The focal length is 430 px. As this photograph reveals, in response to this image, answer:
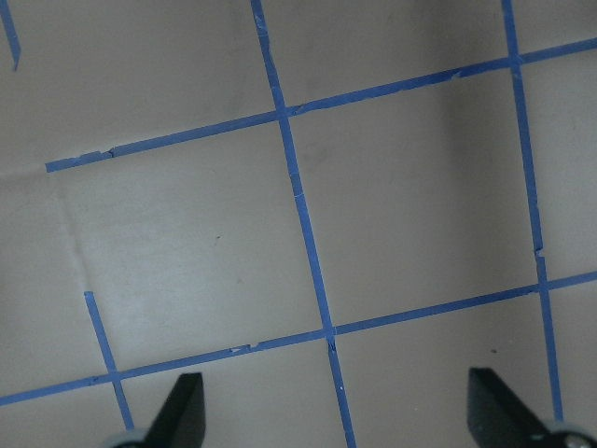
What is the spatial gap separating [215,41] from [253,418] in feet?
1.344

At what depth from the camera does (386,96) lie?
0.434 meters

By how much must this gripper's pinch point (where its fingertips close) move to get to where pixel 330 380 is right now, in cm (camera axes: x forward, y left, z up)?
(32.6, -1.9, -11.9)

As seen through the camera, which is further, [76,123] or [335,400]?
[335,400]

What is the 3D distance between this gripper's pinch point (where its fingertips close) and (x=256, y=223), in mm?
307

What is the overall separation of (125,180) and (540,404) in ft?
1.720

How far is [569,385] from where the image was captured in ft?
1.606

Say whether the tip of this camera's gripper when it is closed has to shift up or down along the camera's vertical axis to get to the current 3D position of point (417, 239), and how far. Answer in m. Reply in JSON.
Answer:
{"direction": "up", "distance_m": 0.041}

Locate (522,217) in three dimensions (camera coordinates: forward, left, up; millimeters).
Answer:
(456, -231, 5)

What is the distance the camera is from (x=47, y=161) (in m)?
0.443

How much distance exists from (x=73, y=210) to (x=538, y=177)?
1.600ft

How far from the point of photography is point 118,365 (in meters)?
0.481

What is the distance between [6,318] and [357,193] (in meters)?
0.408

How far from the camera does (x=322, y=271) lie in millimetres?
464

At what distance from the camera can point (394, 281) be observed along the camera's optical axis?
46.7 cm

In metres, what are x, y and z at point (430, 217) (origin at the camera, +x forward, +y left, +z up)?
(0.455, -0.133, 0.004)

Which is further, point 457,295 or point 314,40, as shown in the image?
point 457,295

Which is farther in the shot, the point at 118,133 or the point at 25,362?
the point at 25,362

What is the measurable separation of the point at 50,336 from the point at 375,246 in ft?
1.215

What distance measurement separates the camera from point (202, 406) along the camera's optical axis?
14.7 centimetres

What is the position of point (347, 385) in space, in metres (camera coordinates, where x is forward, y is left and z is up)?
(0.487, -0.049, -0.186)

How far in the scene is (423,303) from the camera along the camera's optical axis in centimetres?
47.1

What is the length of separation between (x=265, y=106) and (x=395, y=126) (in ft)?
0.439

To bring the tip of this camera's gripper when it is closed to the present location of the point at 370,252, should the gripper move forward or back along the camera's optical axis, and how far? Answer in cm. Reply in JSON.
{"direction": "forward", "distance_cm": 30.2}

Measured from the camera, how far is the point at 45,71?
427mm
